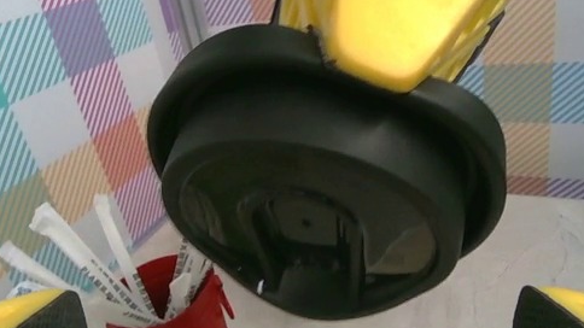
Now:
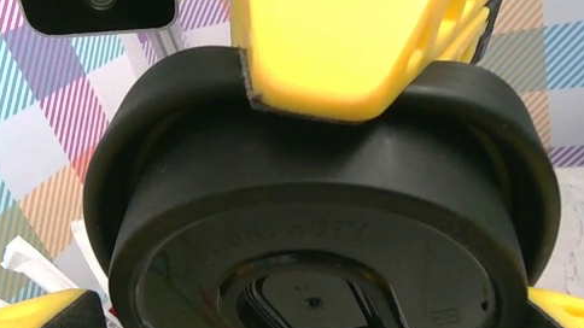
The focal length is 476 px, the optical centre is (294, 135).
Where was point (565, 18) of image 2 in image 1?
[574, 57]
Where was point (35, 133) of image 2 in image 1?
[63, 108]
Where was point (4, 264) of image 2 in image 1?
[32, 226]
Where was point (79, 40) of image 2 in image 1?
[112, 24]
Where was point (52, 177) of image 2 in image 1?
[74, 151]
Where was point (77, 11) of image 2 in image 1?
moved
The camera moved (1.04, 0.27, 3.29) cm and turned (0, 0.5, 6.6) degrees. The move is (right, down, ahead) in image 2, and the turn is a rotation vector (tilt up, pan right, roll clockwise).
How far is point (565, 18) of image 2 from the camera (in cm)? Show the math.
Match in image 1: (574, 57)
Lens distortion: small
Corrected for the turn = (574, 57) rotated by (0, -0.5, -6.6) degrees = (558, 26)
Disparity in y = 26 − 18 = 8 px, too small to triangulate
Depth ≈ 58.3 cm
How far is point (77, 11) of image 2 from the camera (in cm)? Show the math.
Match in image 1: it moved, so can't triangulate
Depth ≈ 13.0 cm
